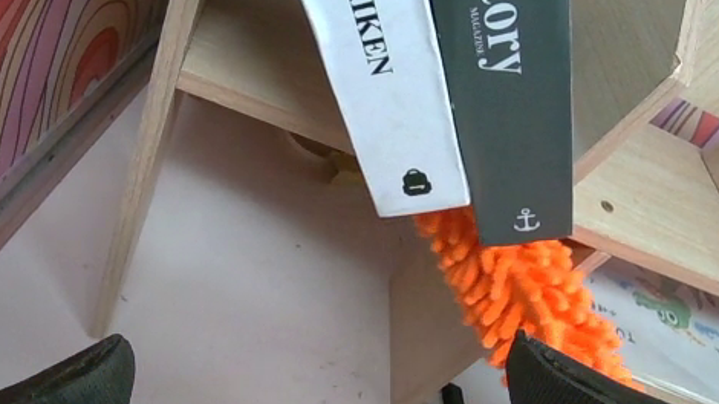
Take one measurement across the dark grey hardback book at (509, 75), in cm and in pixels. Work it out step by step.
Actual size ≈ 4.0 cm
Edges: (448, 77), (570, 74)
Size in the image = √((570 - 448)² + (77 - 74)²) = 122 px
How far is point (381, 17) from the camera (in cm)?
18.7
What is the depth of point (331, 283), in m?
0.56
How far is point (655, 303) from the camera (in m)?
0.51
